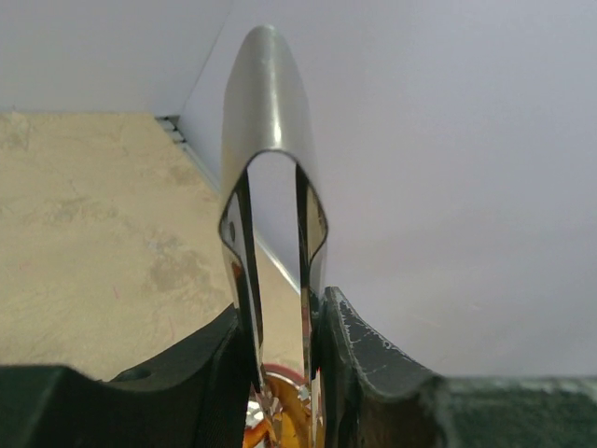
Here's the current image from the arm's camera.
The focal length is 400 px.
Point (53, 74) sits 542 millimetres from the camera.
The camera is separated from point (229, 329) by 101 millimetres.
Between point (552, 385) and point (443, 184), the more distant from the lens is point (443, 184).
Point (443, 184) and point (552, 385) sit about 510 millimetres from each other.
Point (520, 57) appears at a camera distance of 432 millimetres.
